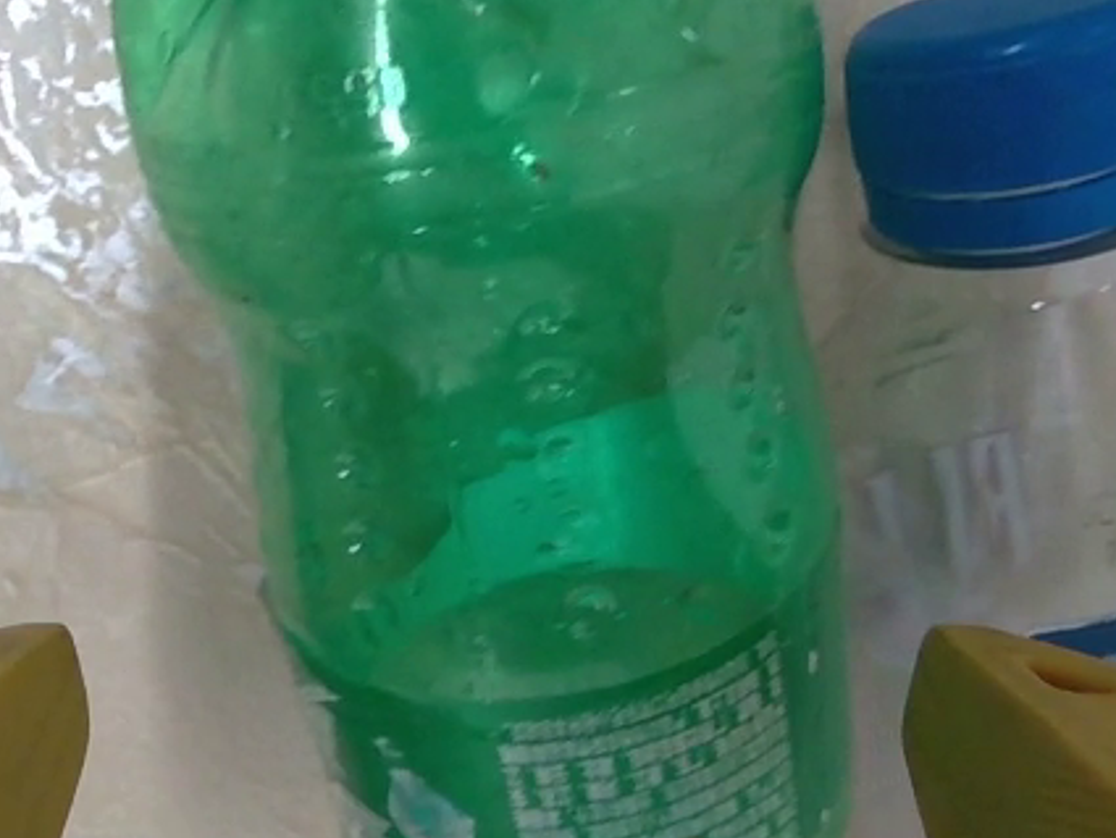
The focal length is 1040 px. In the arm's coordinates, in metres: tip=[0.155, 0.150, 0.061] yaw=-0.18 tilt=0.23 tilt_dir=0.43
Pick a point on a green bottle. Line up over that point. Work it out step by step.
Green bottle: pixel (521, 437)
Going straight down, the gripper lands at: (495, 671)
Offset right in the image ~ 0.002 m
Offset up in the image ~ 0.025 m
Image right, in the arm's axes = (cos(yaw), sin(yaw)) = (cos(-0.18), sin(-0.18)) = (0.984, -0.179)
Image up, in the arm's axes = (-sin(yaw), cos(yaw)) = (0.179, 0.984)
Move = offset right * image right + offset up * image up = 0.002 * (0.984, -0.179) + 0.025 * (0.179, 0.984) = (0.006, 0.024) m
Target = tip + move = (0.155, 0.150) + (0.006, 0.024) = (0.161, 0.174) m
Length of the move = sqrt(0.006**2 + 0.024**2) = 0.025 m
Lined up before the move (within 0.02 m)? 0.025 >= 0.02, so no
